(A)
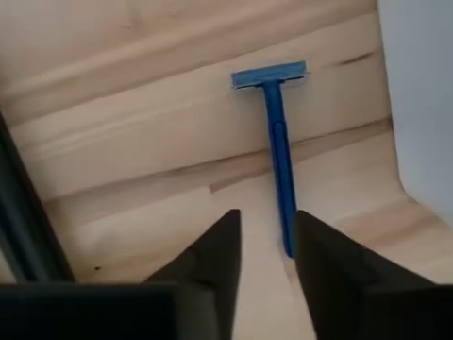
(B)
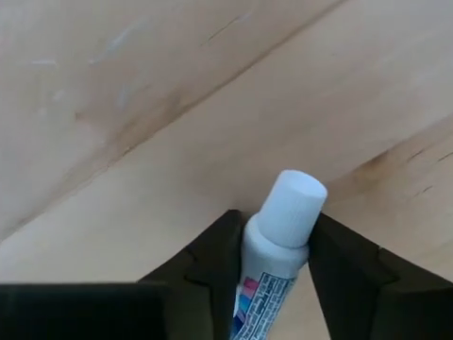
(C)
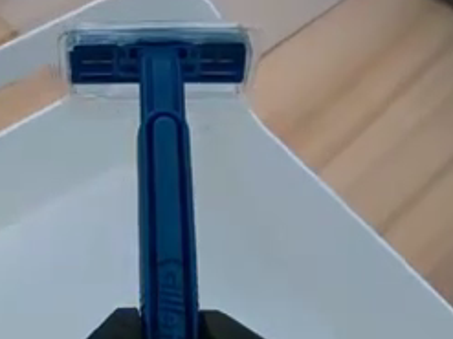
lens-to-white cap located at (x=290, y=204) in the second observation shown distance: 3.4 inches.
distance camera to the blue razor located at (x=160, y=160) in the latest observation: 4.5 inches.
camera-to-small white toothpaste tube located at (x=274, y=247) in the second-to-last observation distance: 3.6 inches.
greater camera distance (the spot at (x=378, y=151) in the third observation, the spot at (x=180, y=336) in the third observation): The spot at (x=378, y=151) in the third observation.
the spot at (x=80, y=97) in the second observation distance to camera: 3.8 inches.
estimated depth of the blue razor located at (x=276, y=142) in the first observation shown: 6.6 inches.
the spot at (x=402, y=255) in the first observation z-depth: 7.5 inches.
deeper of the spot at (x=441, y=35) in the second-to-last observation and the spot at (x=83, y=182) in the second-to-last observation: The spot at (x=83, y=182) in the second-to-last observation.
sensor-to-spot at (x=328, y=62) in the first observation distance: 6.8 inches.
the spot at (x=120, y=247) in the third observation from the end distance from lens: 7.7 inches.
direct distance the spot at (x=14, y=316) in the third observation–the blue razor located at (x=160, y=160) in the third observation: 4.4 inches.
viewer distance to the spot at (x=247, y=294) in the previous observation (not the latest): 3.9 inches.
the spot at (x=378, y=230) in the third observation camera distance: 9.5 inches.
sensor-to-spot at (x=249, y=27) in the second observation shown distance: 3.3 inches.
